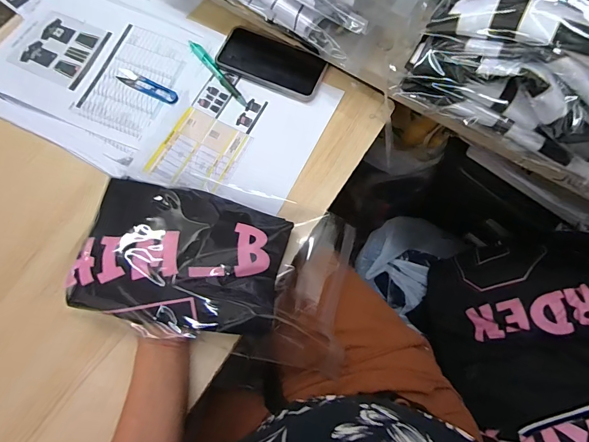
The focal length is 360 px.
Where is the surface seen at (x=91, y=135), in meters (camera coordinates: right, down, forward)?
(-0.299, -0.127, 0.535)

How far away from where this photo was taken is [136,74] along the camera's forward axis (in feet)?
1.867

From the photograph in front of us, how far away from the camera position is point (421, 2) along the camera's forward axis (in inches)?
20.29

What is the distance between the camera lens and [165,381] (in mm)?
417

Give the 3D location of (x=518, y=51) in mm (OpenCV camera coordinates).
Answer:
(241, -182, 390)

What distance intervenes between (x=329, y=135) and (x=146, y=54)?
318mm

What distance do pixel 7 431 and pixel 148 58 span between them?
1.762ft

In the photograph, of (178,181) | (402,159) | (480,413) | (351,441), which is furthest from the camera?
(402,159)

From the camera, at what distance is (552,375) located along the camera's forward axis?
62.9 centimetres

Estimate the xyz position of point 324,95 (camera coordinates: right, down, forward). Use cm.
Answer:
(4.7, -19.6, 56.4)

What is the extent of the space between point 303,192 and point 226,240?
13.5 centimetres

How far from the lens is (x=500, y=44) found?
398 millimetres

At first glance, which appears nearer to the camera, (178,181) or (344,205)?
(178,181)

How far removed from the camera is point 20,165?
1.738 feet

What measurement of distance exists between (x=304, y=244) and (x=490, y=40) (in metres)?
0.324

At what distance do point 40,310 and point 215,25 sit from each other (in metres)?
0.503

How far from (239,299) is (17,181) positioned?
0.381 meters

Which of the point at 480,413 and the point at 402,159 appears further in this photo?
the point at 402,159

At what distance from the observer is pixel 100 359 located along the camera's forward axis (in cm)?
46.1

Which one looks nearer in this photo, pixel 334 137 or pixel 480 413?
pixel 334 137

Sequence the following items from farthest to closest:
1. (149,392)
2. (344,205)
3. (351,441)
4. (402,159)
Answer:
(344,205) > (402,159) > (149,392) > (351,441)

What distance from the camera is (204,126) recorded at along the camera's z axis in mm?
548

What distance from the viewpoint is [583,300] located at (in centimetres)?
60.1
